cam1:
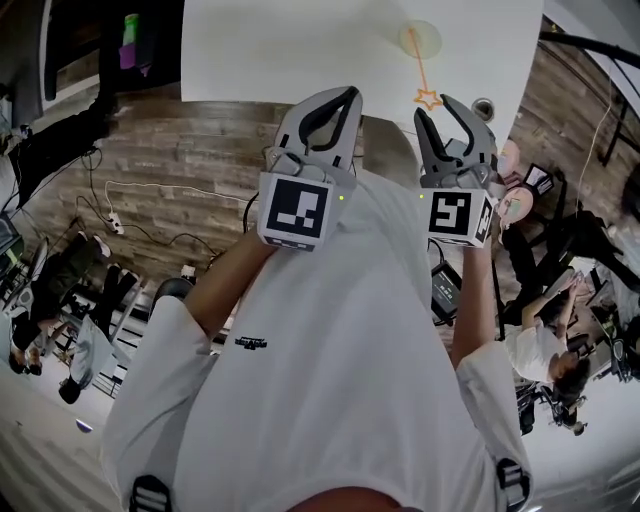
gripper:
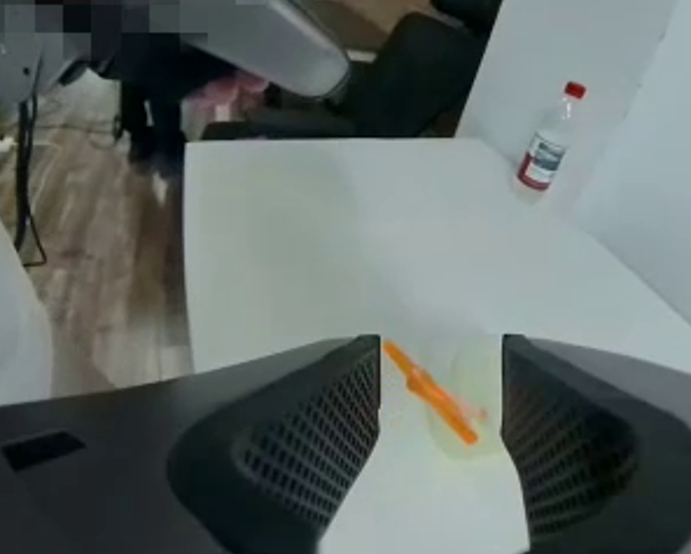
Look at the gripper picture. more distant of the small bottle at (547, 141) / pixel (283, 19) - the small bottle at (547, 141)
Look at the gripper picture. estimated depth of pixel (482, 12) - 26.7 inches
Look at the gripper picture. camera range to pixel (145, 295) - 58.3 inches
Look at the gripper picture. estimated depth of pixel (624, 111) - 14.7 inches
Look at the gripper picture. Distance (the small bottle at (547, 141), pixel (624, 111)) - 5.2 inches
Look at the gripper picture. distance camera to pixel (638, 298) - 16.7 inches
